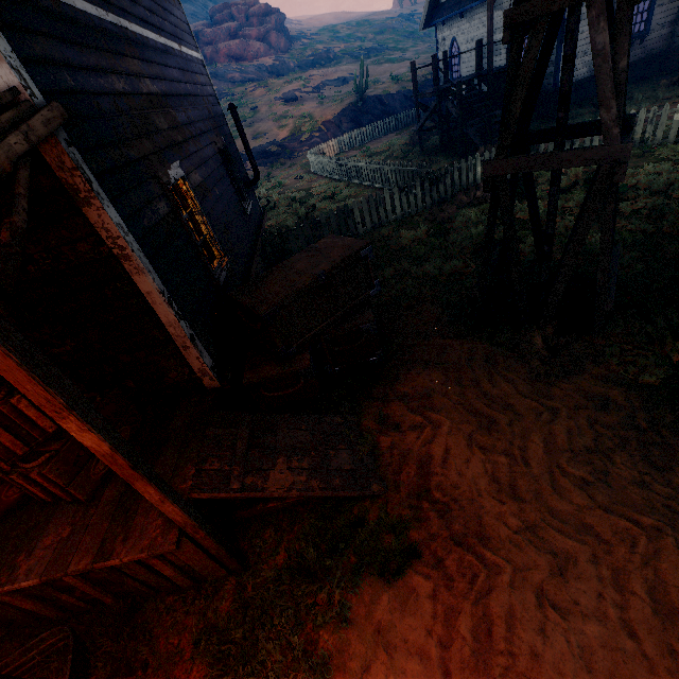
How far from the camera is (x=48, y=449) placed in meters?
3.36

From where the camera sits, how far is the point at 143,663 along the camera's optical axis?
3.15 meters

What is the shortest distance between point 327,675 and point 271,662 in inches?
21.8

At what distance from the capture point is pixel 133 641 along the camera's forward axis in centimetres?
331

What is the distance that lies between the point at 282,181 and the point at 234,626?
66.8ft

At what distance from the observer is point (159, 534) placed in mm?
3000

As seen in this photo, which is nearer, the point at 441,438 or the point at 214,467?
the point at 214,467

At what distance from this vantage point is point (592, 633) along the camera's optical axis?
256 centimetres

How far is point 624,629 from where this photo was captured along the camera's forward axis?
2.54 meters

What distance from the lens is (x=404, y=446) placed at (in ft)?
12.8

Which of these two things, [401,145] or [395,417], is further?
[401,145]

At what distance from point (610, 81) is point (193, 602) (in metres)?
6.60

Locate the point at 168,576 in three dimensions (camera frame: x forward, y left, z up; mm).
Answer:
(3318, 1675, -2318)

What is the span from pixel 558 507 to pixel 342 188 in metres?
14.3

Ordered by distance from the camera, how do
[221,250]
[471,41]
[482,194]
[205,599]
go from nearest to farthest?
[205,599] → [221,250] → [482,194] → [471,41]

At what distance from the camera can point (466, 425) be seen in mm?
3898

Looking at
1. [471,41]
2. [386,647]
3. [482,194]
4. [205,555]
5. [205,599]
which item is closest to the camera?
[386,647]

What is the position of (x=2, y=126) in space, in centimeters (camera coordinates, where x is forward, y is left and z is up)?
(230, 228, 144)

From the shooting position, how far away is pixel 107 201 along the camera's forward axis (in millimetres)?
3174

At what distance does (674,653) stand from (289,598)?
9.66ft

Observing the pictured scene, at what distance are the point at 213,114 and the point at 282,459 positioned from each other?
8.44 meters

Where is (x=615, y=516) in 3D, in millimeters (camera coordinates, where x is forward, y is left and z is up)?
(3086, -2512, -1606)

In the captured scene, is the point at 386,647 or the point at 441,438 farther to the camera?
the point at 441,438
